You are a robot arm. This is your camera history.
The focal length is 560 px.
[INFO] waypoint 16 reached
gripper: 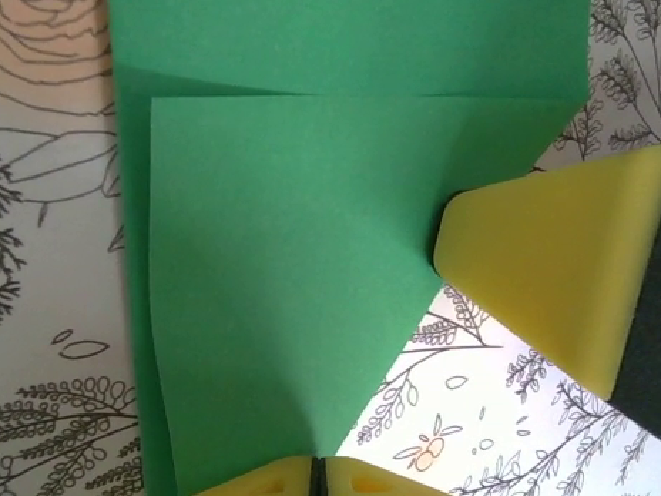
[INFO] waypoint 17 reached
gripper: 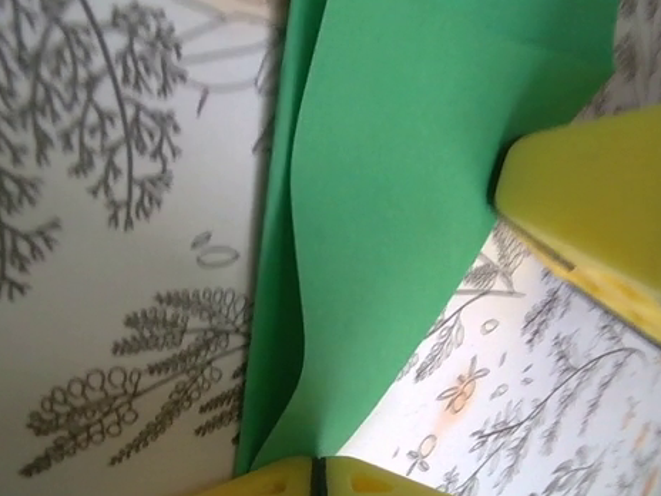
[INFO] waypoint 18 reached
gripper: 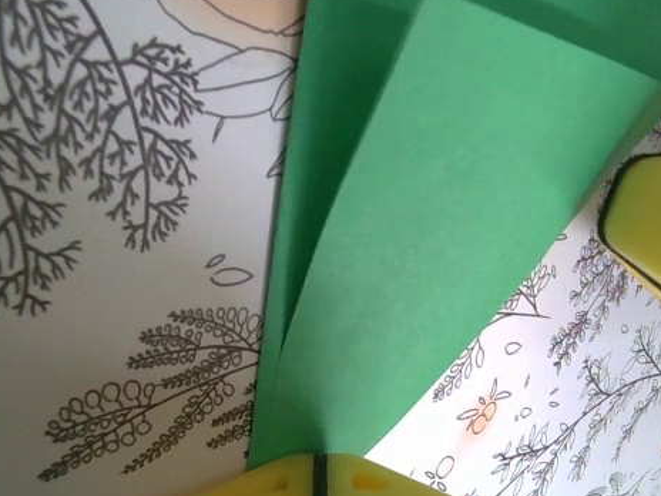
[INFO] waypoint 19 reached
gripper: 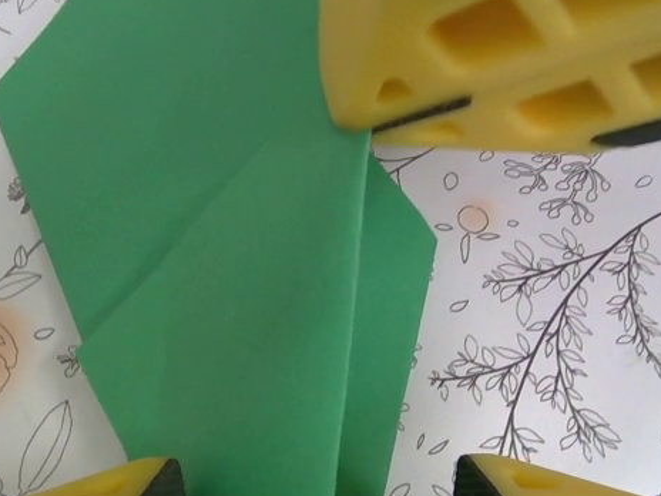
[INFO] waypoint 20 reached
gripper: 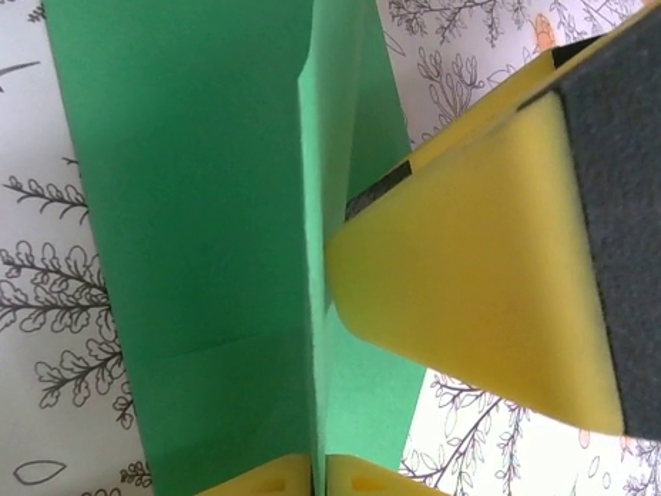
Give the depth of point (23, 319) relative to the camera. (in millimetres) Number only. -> 82
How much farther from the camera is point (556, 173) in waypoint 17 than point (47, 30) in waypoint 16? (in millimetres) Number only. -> 37
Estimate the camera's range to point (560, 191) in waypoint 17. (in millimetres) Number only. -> 101
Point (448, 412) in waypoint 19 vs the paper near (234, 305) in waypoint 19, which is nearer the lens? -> paper near (234, 305) in waypoint 19
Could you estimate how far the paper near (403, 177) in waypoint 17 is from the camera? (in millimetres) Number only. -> 91
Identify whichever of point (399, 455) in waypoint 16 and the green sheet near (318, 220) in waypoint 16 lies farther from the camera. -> point (399, 455) in waypoint 16
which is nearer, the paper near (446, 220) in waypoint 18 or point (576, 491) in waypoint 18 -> paper near (446, 220) in waypoint 18
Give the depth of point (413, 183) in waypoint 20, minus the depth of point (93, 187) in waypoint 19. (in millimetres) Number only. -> -69
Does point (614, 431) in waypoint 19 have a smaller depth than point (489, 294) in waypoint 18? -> no
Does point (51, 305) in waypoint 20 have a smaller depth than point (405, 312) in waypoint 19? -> yes
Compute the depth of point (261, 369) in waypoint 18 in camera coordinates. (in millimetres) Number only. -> 81
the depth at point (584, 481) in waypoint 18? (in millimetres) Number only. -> 178
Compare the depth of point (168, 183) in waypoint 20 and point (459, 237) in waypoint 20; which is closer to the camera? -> point (459, 237) in waypoint 20
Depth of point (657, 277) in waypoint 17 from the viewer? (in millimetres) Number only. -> 87
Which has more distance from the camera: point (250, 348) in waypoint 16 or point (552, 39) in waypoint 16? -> point (552, 39) in waypoint 16
